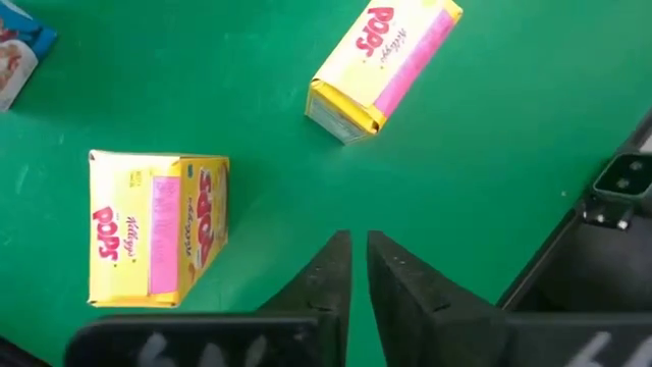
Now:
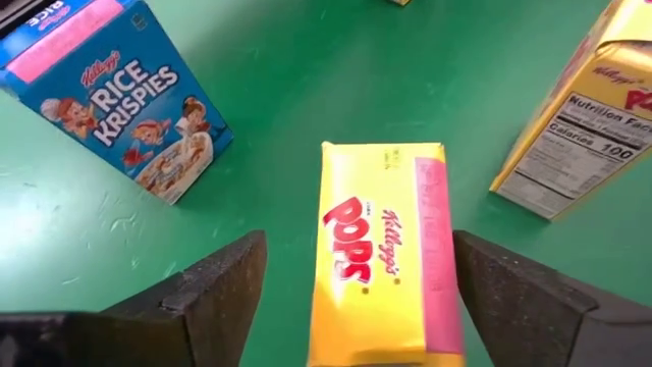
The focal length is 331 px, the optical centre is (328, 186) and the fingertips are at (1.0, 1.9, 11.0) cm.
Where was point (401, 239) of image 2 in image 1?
[138, 236]
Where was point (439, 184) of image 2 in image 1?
[171, 195]
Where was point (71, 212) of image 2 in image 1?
out of view
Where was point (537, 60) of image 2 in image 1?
out of view
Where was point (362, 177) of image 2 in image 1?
[114, 192]
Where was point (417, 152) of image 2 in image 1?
[156, 171]
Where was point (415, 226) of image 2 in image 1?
[148, 227]
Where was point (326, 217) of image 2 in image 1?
[94, 215]
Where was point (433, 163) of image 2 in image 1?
[166, 180]
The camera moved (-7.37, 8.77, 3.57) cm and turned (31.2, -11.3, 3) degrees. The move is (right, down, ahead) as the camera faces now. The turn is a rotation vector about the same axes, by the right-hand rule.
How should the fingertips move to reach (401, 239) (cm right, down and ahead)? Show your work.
In image 1: (138, 236)
Lens distortion: small
Without the rotation = (138, 236) rotated by (-31.2, 11.3, -3) degrees = (188, 455)
Parallax in y = 455 - 239 = 216 px
Pixels from centre = 455 - 186 = 269 px
Depth = (focal length × move down - pixels from centre × move ahead) / parallax = (331 × 8.77 - 269 × 3.57) / 216 = (2902.87 - 960.33) / 216 = 1942.54 / 216 = 9.0 cm
Right of the camera = (x - centre x) × depth / focal length = (401 - 328) × 9.0 / 331 = 2.0 cm
Down from the camera = (y - centre y) × depth / focal length = (239 - 186) × 9.0 / 331 = 1.4 cm
Offset = (right, down, depth) - fingertips = (2.0, 1.4, 9.0) - (1.0, 1.9, 11.0) = (1.0, -0.5, -2.0) cm
Between the fingers? maybe
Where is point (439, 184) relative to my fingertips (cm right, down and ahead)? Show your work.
In image 1: (171, 195)
Lens distortion: small
Without the rotation = (171, 195) rotated by (-31.2, 11.3, -3) degrees = (231, 399)
Parallax in y = 399 - 184 = 215 px
Pixels from centre = 399 - 186 = 213 px
Depth = (focal length × move down - pixels from centre × move ahead) / parallax = (331 × 8.77 - 213 × 3.57) / 215 = (2902.87 - 760.41) / 215 = 2142.46 / 215 = 10.0 cm
Right of the camera = (x - centre x) × depth / focal length = (439 - 328) × 10.0 / 331 = 3.4 cm
Down from the camera = (y - centre y) × depth / focal length = (184 - 186) × 10.0 / 331 = -0.1 cm
Offset = (right, down, depth) - fingertips = (3.4, -0.1, 10.0) - (1.0, 1.9, 11.0) = (2.4, -2.0, -1.0) cm
Between the fingers? no
